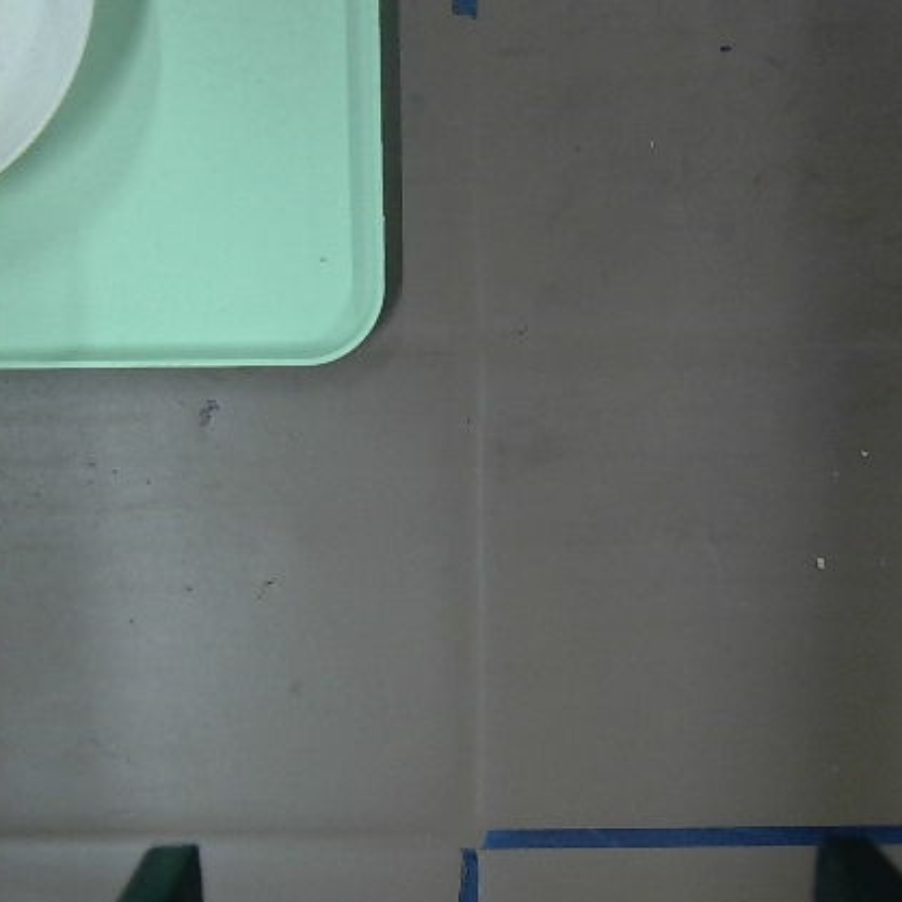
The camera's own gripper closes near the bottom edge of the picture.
Query: How far does the camera sit from the plate located at (22, 42)? [centimeters]
Result: 41.7 centimetres
Query: is the plate located at (22, 42) left of the jaws
Result: yes
Query: Left/right offset of the mint-green tray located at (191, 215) with respect to the end effector? [centimeters]
Result: left 11.5 centimetres
Query: Should the gripper go up or down in the onboard camera view so it's aimed squarely at the mint-green tray?
Result: up
Query: How far in front of the end effector tip, along its axis, is the mint-green tray? [centimeters]
Result: 28.5 centimetres
Query: Need the vertical delta between the gripper's pointing axis and the plate located at (22, 42) in gripper coordinates. [centimeters]
Result: up 22.6 centimetres
